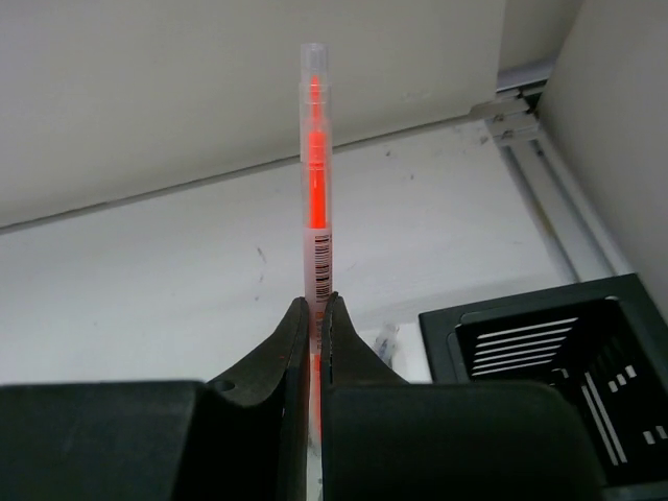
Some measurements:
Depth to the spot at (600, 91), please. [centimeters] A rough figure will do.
38cm
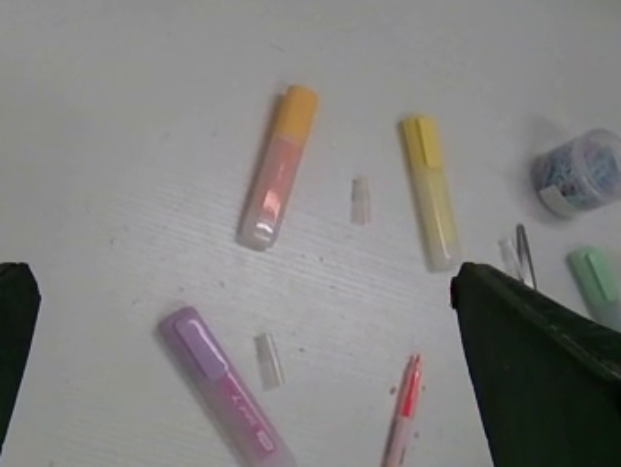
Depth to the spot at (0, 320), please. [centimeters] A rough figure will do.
13cm
